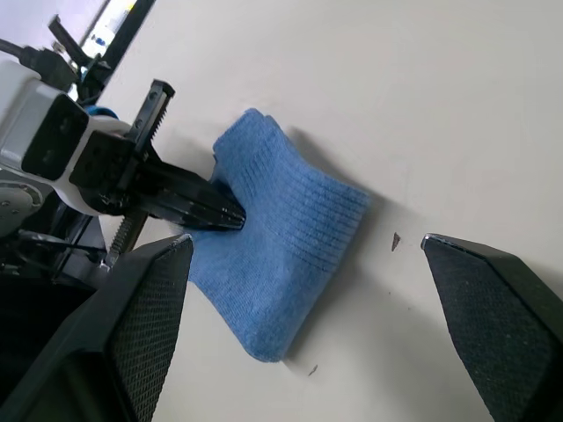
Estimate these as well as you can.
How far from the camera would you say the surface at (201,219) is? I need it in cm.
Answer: 19.7 centimetres
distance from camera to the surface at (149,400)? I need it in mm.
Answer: 69 millimetres
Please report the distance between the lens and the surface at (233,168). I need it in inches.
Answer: 7.8 inches
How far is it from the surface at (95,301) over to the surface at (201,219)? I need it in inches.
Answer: 5.4 inches
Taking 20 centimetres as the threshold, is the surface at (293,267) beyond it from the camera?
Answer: no
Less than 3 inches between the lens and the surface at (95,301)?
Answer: yes
